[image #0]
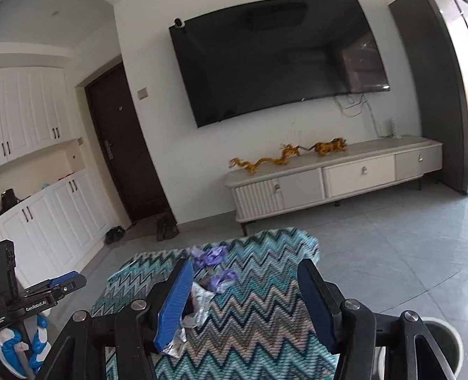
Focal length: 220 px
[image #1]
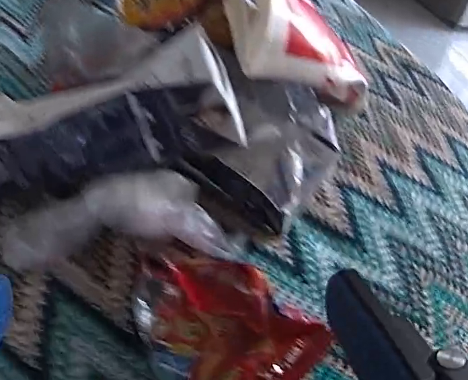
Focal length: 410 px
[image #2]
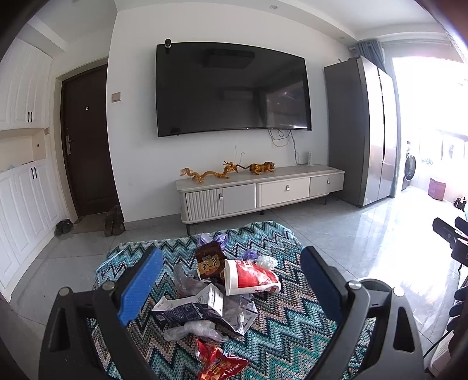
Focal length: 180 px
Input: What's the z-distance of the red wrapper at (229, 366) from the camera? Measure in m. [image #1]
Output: 0.14 m
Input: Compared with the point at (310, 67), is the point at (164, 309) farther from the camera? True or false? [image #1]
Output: false
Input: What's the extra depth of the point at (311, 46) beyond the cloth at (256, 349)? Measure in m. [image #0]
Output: 0.98 m
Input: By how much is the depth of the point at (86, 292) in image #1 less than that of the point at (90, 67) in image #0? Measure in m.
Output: 1.60 m
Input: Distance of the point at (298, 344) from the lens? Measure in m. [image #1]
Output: 0.15 m
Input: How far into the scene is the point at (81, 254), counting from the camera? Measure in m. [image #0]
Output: 1.78 m
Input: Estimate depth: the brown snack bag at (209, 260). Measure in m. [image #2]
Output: 0.36 m
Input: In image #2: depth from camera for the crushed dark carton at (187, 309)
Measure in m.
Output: 0.25 m
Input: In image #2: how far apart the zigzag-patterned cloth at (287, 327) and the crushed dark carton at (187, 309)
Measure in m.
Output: 0.18 m
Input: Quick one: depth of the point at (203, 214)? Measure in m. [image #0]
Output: 1.82 m
